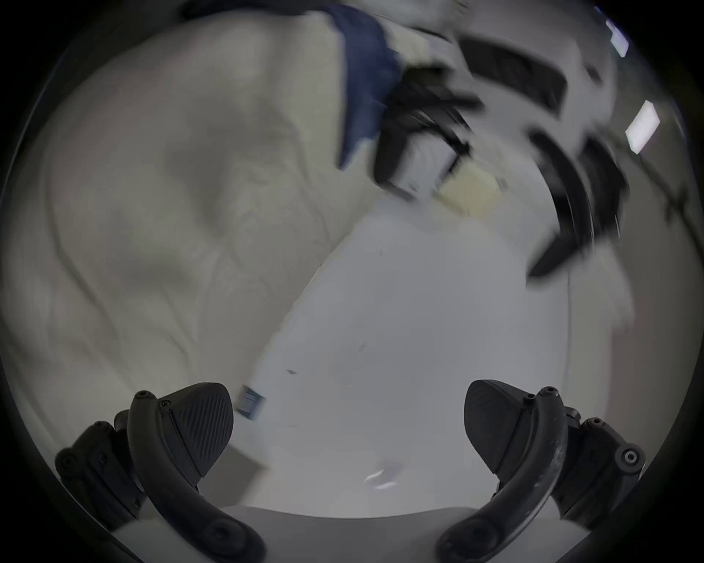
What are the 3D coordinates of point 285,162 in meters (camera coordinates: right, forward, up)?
(-0.150, 0.402, 0.267)

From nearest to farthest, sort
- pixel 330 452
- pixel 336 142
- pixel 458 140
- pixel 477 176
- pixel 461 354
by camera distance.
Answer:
1. pixel 336 142
2. pixel 330 452
3. pixel 458 140
4. pixel 461 354
5. pixel 477 176

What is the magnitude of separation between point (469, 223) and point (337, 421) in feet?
6.51

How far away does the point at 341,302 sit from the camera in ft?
4.20

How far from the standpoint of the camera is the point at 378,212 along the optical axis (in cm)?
160.9

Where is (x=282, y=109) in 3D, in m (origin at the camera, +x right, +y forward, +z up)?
(-0.128, 0.284, 0.319)

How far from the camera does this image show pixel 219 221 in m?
0.34

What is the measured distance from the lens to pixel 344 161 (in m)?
0.63

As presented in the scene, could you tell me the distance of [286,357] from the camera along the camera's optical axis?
110.7cm

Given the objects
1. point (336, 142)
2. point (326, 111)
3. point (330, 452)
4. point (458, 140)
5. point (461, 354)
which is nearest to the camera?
point (326, 111)

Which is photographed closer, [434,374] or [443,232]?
[434,374]

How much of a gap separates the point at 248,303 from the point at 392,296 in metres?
0.95

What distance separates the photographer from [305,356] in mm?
1129

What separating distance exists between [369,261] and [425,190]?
732 millimetres

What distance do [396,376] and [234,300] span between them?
1.01 m

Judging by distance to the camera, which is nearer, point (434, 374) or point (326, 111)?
point (326, 111)

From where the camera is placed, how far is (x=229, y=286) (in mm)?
472

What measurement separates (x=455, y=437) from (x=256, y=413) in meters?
1.27

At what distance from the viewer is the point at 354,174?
0.81 m

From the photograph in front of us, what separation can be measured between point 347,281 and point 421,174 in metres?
0.96

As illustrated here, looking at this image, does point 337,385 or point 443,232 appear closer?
point 337,385

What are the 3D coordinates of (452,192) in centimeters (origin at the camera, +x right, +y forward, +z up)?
(87.0, 156.5, 78.0)

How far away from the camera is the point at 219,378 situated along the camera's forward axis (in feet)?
2.03
